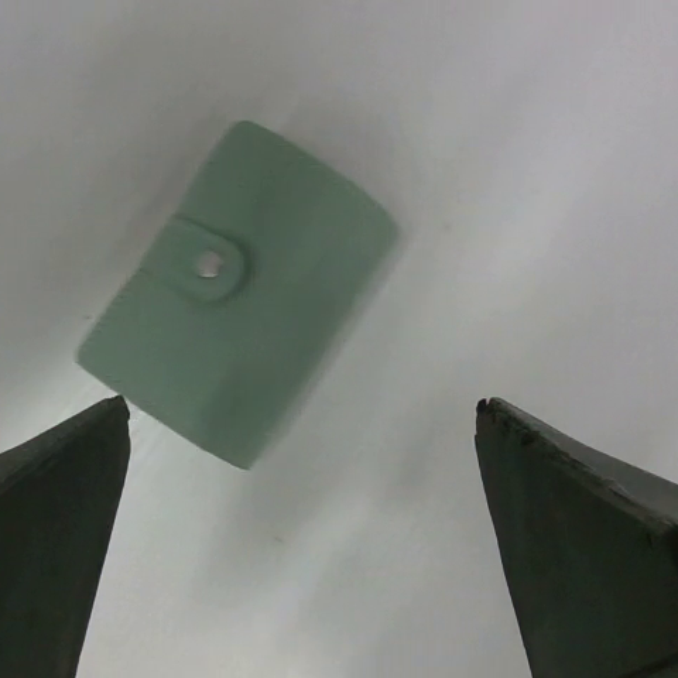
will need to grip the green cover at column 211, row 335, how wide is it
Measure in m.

0.070 m.

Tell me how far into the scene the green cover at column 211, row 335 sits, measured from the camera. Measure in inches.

8.0 in.

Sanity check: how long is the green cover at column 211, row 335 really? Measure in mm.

105 mm.

